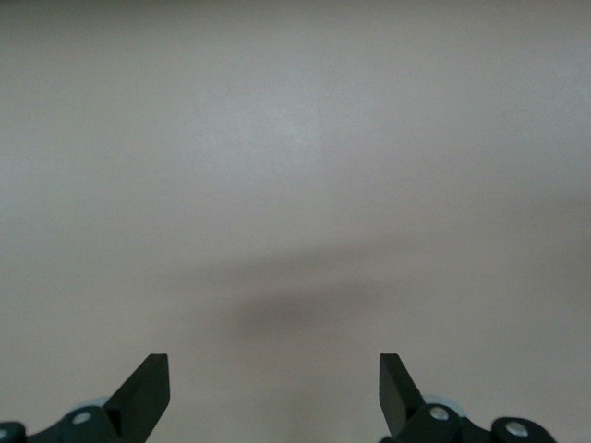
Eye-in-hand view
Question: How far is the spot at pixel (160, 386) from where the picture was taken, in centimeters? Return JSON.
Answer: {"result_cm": 14.1}

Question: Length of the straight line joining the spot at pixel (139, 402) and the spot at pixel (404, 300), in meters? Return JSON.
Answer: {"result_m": 0.500}

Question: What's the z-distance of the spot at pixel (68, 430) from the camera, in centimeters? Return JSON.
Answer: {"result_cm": 9.4}

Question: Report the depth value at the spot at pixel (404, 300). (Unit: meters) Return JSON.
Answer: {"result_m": 0.568}

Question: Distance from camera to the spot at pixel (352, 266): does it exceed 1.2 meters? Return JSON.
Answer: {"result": false}

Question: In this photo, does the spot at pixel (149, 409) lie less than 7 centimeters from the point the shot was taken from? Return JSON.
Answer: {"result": false}

